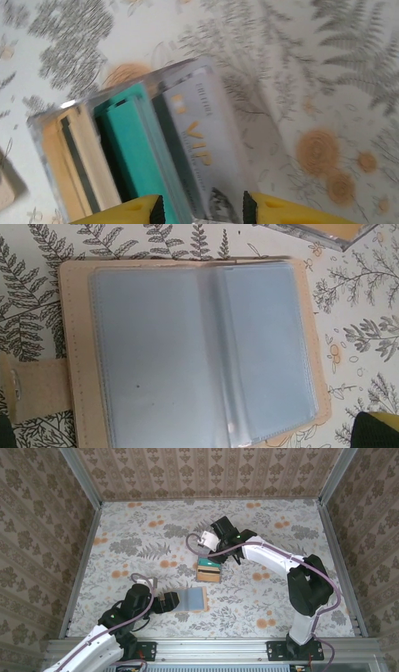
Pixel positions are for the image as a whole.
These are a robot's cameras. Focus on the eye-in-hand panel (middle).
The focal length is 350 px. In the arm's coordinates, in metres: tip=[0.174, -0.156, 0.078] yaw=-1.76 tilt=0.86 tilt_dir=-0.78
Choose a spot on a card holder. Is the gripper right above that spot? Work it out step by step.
Card holder: pixel (199, 374)
Spot straight below the gripper: (97, 414)
Gap right in the picture ≈ 0.050 m
Gap up in the picture ≈ 0.018 m
Picture right, in the arm's axes = (cos(yaw), sin(yaw)) = (cos(-1.76), sin(-1.76)) = (-0.188, -0.982)
Picture up, in the arm's axes = (-sin(yaw), cos(yaw)) = (0.982, -0.188)
Move = gap right × picture right + gap up × picture up = 0.050 × (-0.188, -0.982) + 0.018 × (0.982, -0.188) = (0.008, -0.052) m
Target = tip + move = (0.174, -0.156) + (0.008, -0.052) = (0.182, -0.208) m
Distance to move = √(0.008² + (-0.052)²) = 0.053 m
Lined up (within 0.02 m)? 0.053 ≥ 0.02, so no
